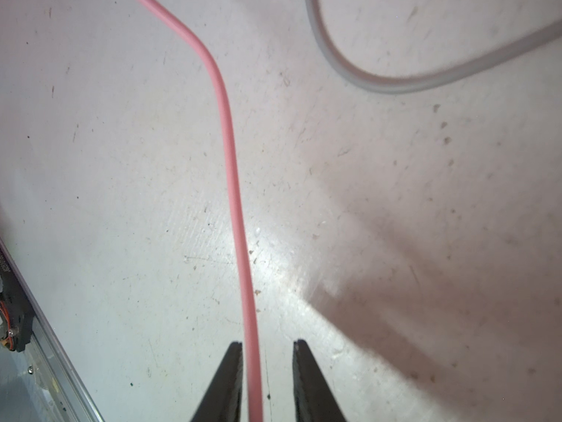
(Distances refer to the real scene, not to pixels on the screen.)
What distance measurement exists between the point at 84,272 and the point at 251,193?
203 mm

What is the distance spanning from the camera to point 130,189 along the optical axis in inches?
7.06

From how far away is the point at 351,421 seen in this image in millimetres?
114

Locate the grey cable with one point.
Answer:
[387, 83]

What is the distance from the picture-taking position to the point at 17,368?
1.084 ft

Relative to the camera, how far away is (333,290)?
0.114 metres

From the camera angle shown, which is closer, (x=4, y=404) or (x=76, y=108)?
(x=76, y=108)

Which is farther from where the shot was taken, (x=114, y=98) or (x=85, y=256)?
(x=85, y=256)

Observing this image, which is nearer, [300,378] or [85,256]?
[300,378]

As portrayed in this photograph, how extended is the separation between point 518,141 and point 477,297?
50mm

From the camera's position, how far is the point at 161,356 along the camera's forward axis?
0.177 metres

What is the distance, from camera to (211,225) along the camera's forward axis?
14.5 centimetres

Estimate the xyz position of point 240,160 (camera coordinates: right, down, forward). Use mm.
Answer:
(-22, -25, 131)

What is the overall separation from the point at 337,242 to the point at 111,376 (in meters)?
0.239

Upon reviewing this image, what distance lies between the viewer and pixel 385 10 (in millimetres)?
96

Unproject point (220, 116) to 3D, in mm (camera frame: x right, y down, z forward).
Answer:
(-34, -49, 135)

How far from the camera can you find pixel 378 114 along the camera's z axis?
100 mm

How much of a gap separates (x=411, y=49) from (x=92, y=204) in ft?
0.799

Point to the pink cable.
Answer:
[234,184]
